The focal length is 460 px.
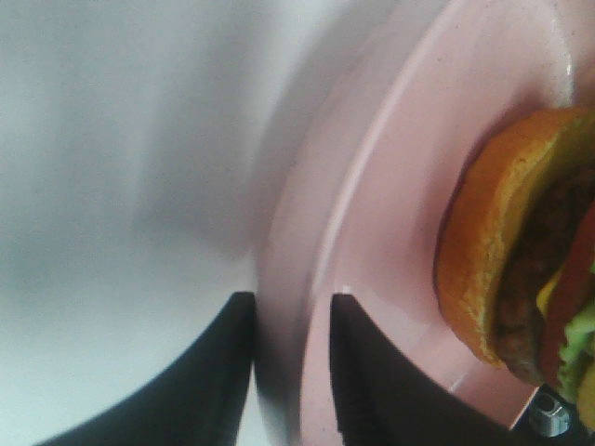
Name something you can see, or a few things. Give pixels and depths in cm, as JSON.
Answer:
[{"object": "pink plate", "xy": [390, 186], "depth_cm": 14.7}, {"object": "burger", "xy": [521, 269], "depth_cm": 14.6}]

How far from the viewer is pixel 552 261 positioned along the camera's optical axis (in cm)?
13.9

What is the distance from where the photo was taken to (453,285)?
0.17m

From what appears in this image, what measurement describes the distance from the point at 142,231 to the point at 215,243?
20 millimetres

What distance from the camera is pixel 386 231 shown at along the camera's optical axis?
153 millimetres

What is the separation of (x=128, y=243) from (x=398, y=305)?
98 millimetres

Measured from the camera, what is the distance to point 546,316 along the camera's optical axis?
0.14m

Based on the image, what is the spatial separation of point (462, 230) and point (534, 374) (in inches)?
2.01

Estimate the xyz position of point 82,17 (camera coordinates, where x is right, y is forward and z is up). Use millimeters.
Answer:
(-42, 91, 37)

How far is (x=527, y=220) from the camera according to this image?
148 mm

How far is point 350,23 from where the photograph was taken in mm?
124

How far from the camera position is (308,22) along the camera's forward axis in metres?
0.12

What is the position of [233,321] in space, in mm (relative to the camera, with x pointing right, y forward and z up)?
(-14, 98, -24)

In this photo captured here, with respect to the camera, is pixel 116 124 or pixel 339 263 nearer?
pixel 116 124

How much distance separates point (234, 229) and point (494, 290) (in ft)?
0.29

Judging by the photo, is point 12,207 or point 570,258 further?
point 570,258

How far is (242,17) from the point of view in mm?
108

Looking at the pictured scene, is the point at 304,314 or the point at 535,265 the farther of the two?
the point at 535,265
